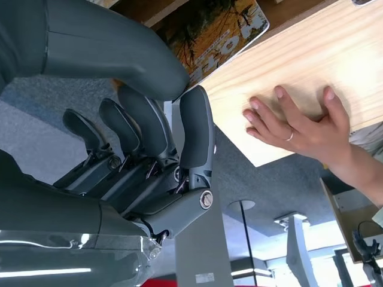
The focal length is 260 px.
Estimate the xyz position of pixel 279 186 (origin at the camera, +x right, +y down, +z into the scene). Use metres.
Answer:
(0.885, 0.432, 2.539)

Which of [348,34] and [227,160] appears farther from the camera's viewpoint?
[227,160]

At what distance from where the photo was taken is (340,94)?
36.4 centimetres

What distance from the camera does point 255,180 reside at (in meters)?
2.352

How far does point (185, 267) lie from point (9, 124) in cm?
121.2

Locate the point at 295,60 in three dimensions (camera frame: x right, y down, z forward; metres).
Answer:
(0.130, -0.104, 0.313)

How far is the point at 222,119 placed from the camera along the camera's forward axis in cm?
38.2

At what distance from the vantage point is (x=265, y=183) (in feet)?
8.019

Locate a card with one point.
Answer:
(218, 36)

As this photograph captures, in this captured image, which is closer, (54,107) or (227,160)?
(54,107)

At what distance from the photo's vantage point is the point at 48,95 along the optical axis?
1.313 metres

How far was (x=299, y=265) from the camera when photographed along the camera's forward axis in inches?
112.75

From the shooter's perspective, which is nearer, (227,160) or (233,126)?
(233,126)

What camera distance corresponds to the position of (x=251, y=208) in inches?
115.48

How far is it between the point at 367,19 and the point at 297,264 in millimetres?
3214

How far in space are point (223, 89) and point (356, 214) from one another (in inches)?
109.22

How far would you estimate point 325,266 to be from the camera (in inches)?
204.09

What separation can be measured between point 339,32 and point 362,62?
0.217 feet
